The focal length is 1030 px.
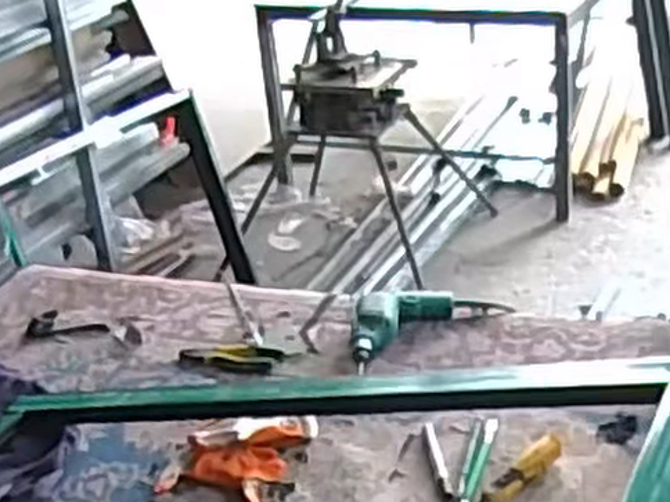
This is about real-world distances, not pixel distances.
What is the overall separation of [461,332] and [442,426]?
10.23 inches

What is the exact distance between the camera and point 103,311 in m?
1.821

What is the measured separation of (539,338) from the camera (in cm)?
154.3

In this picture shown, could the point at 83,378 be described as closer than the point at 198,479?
No

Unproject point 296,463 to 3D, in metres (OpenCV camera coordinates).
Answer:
(-0.048, 0.270, 1.306)

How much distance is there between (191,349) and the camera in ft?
5.327

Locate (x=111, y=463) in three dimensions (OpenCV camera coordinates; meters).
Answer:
(-0.292, 0.279, 1.359)

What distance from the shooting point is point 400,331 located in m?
1.589

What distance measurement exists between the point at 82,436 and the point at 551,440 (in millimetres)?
627

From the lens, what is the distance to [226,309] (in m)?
1.763

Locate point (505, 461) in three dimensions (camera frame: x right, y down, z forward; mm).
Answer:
(209, 257, 1251)

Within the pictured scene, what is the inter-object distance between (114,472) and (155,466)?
0.175 ft

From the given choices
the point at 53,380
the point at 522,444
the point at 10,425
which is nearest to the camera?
the point at 522,444

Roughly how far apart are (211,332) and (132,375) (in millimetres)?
157

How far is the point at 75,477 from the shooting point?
4.388 feet

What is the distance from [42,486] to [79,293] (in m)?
0.605

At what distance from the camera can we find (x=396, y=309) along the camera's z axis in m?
1.595

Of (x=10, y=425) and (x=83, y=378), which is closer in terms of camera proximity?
(x=10, y=425)

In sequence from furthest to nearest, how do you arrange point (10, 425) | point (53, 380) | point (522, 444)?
1. point (53, 380)
2. point (10, 425)
3. point (522, 444)

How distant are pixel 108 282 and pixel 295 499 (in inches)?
30.90

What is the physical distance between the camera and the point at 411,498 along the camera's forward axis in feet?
4.020

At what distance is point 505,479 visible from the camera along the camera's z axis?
1.202 meters
